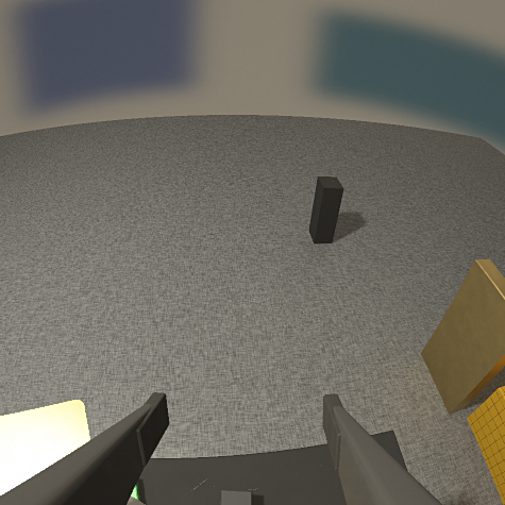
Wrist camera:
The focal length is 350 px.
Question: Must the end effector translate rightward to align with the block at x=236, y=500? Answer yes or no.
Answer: No

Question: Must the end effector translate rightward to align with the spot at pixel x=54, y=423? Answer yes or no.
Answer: No

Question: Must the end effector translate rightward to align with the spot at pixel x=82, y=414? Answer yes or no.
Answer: No

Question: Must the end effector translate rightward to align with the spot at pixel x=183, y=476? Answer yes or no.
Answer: No

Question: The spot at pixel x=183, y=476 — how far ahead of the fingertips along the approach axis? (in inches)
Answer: 8.3

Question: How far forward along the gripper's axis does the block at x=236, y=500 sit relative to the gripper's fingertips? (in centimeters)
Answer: 17.8

